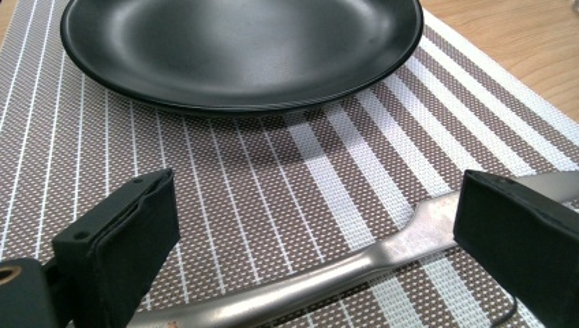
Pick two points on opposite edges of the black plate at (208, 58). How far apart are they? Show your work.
Real span ~ 16.4 cm
Edges: (71, 58), (407, 58)
Apparent span = 407 - 71 = 336 px
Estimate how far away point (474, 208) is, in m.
0.081
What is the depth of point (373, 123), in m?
0.158
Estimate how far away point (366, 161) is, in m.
0.143
